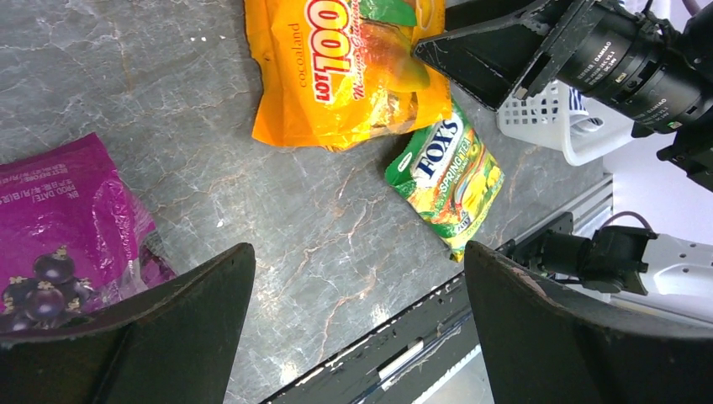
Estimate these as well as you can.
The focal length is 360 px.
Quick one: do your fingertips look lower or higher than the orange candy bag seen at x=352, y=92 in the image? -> The fingertips are lower in the image.
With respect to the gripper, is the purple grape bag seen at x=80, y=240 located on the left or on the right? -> The lateral correction needed for the purple grape bag seen at x=80, y=240 is to the left.
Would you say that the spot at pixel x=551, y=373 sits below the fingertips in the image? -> Yes.
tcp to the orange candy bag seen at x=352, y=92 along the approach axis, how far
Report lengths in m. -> Counting only the direction the gripper points, the orange candy bag seen at x=352, y=92 is ahead of the jaw tips by 0.151 metres.
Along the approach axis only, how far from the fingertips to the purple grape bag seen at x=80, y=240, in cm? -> Along the tool axis, the purple grape bag seen at x=80, y=240 sits beyond the tool tip by 1.3 centimetres.
